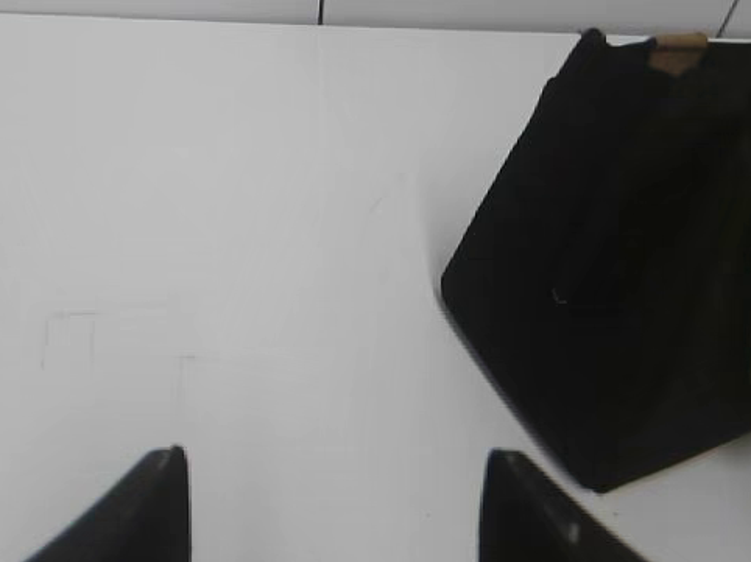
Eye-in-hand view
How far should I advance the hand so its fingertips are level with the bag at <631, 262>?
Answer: 0.191 metres
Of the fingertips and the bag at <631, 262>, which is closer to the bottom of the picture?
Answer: the fingertips
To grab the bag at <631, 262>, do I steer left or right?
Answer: right
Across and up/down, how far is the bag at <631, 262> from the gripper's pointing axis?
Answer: right by 0.121 metres and down by 0.025 metres
